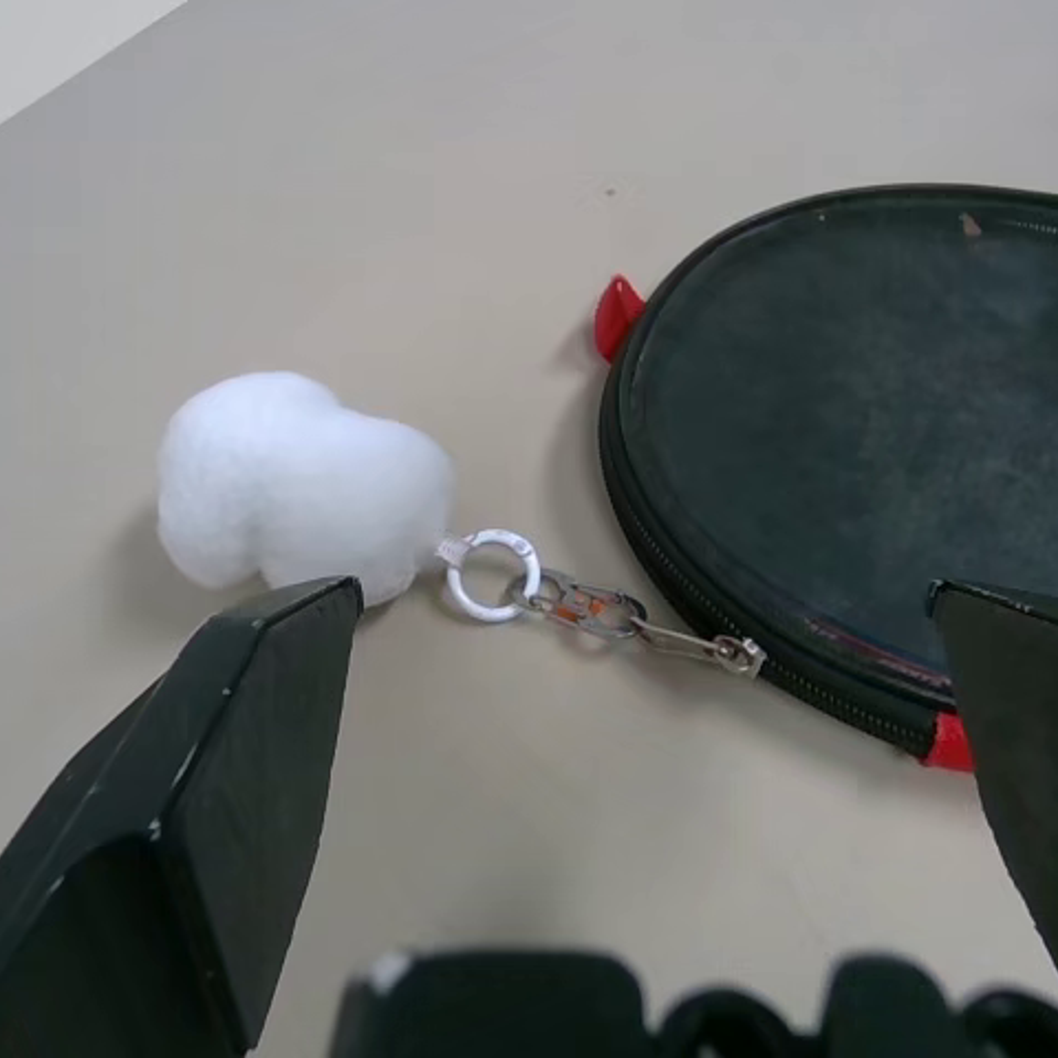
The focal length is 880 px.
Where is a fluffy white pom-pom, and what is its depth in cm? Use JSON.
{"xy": [294, 486], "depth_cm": 17.8}
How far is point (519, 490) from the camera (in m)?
0.216
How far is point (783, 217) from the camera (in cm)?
25.1
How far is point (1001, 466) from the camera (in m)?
0.205
